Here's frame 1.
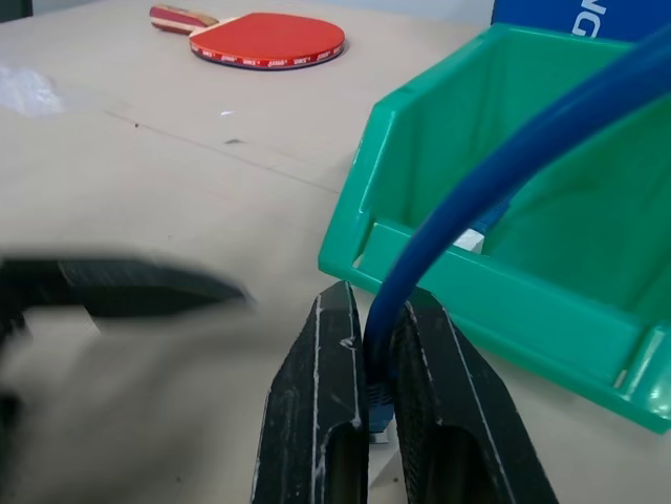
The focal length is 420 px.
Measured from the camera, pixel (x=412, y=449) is 6.5 centimeters away.
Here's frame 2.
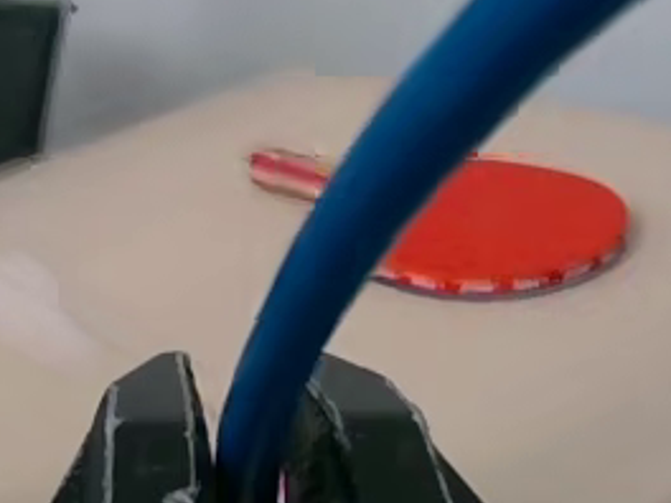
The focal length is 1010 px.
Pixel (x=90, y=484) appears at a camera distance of 6.9 centimeters.
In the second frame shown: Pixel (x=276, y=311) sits 6.9 centimeters from the camera.
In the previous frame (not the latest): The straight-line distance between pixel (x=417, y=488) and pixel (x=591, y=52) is 23.9 centimeters.
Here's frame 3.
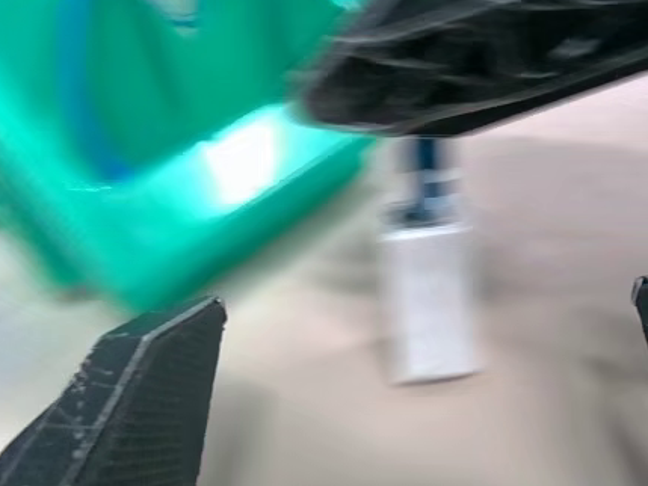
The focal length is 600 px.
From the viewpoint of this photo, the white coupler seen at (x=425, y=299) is 12.2 centimeters away.
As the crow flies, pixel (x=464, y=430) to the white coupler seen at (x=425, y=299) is 2.9 centimeters.
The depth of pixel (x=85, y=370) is 7.0 centimeters.
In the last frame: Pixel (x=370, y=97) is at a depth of 9.0 centimeters.
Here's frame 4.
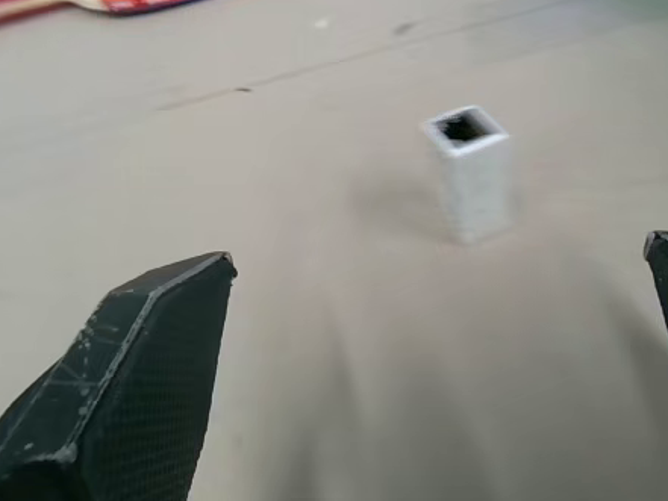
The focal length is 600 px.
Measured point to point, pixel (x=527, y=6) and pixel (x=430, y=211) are 14.8 centimeters apart.
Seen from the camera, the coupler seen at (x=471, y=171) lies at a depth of 15.5 centimeters.
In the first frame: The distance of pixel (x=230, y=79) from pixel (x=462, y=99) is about 25.5 centimeters.
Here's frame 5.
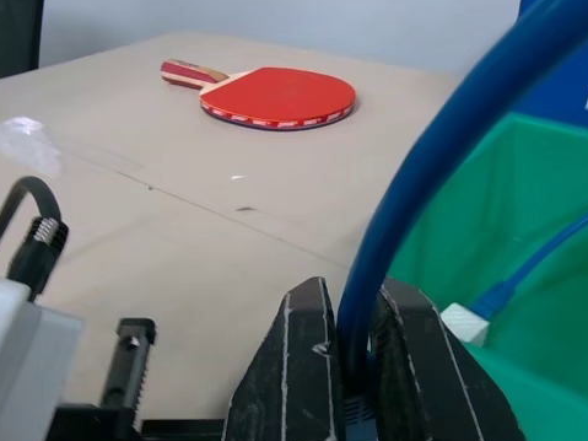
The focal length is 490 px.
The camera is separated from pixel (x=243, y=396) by 6.4 centimeters.
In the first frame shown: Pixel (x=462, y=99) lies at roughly 19.3 centimeters from the camera.
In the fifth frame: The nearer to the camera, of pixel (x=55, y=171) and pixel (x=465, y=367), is pixel (x=465, y=367).
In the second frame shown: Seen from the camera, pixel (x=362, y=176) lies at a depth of 6.3 centimeters.
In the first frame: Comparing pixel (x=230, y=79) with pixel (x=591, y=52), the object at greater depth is pixel (x=230, y=79).
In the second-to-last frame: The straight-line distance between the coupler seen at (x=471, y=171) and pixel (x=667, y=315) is 7.3 centimeters.
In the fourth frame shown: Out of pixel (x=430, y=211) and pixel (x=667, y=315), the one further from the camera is pixel (x=430, y=211).
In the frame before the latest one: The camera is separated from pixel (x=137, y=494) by 6.8 centimeters.
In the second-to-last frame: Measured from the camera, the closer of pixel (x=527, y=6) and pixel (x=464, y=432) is pixel (x=464, y=432).
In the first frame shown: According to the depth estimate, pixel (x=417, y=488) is 6.4 centimeters from the camera.
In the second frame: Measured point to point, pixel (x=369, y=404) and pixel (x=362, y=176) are 2.4 centimeters apart.
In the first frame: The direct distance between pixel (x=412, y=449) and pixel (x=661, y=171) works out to 21.2 centimeters.
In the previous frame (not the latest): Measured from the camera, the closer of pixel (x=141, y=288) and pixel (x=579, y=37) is pixel (x=141, y=288).
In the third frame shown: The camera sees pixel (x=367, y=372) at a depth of 11.9 centimeters.
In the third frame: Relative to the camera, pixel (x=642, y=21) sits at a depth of 7.4 centimeters.
